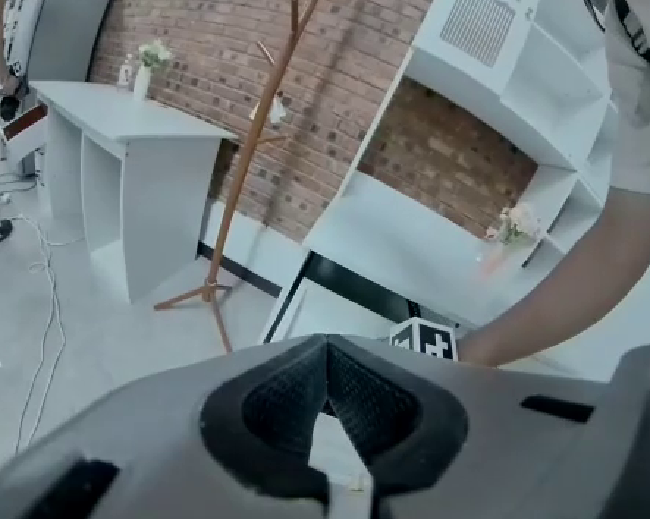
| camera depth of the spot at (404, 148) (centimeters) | 82 |
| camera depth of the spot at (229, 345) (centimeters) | 89 |
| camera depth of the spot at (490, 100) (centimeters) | 47 |
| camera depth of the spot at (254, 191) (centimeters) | 104 |
